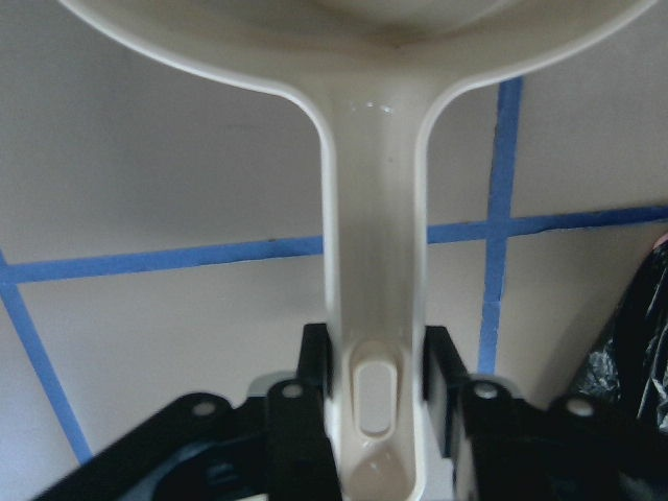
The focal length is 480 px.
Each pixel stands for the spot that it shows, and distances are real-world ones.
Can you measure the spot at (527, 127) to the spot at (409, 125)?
88 mm.

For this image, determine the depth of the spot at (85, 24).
181 mm.

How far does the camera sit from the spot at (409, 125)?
144 mm.

